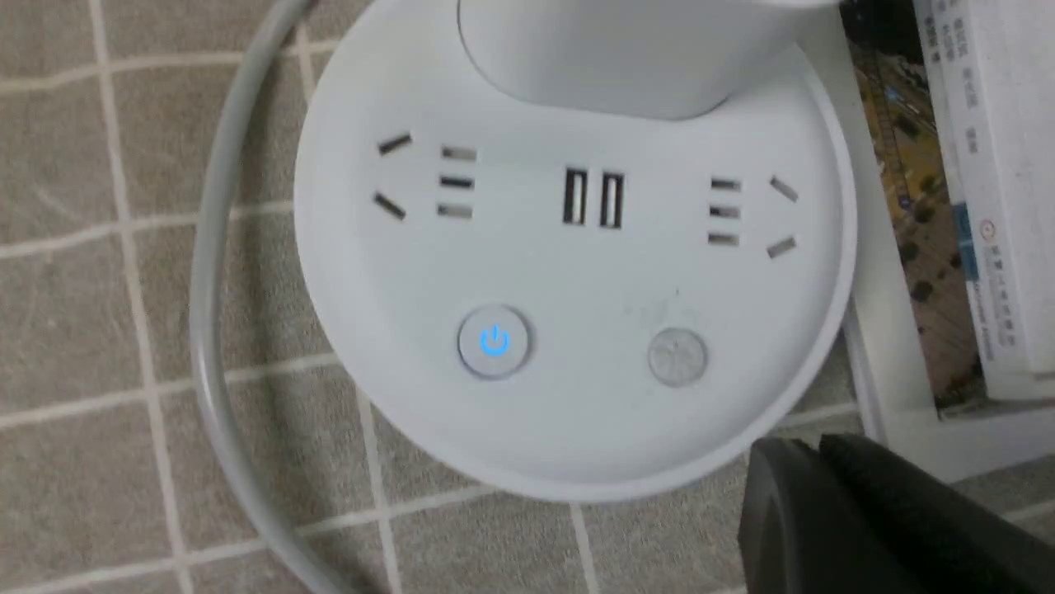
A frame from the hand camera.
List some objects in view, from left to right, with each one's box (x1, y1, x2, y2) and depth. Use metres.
- gray cable: [190, 0, 356, 594]; 0.178 m
- white round power strip: [295, 0, 856, 501]; 0.164 m
- white box: [845, 0, 1055, 481]; 0.179 m

